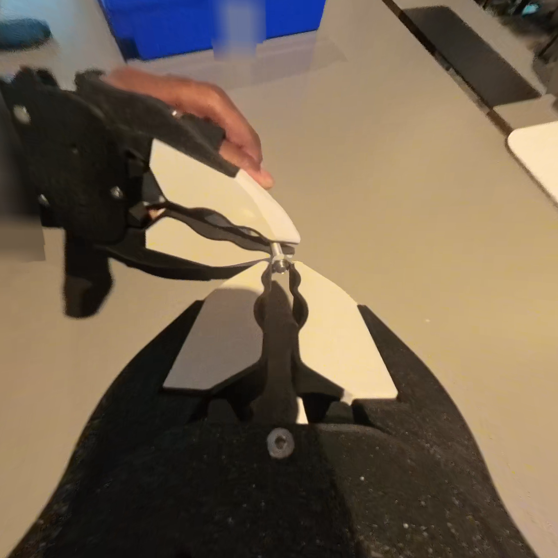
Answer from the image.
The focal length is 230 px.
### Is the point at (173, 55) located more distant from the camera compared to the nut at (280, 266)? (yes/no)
Yes.

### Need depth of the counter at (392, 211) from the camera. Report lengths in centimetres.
24.3

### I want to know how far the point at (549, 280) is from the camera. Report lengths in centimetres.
22.4

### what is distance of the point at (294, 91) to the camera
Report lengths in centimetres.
30.3

